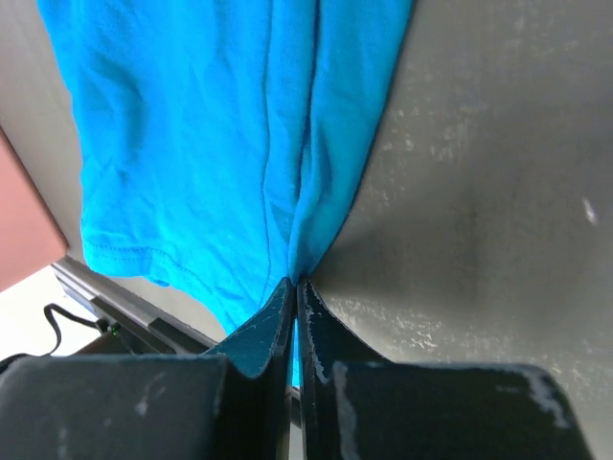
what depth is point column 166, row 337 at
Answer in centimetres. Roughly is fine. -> 32 centimetres
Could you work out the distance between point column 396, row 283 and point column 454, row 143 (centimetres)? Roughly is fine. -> 5 centimetres
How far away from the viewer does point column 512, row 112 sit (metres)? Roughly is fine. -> 0.07 metres
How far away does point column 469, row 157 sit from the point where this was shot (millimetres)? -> 84 millimetres
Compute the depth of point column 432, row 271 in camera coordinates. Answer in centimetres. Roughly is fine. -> 11 centimetres
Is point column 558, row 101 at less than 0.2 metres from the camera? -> yep
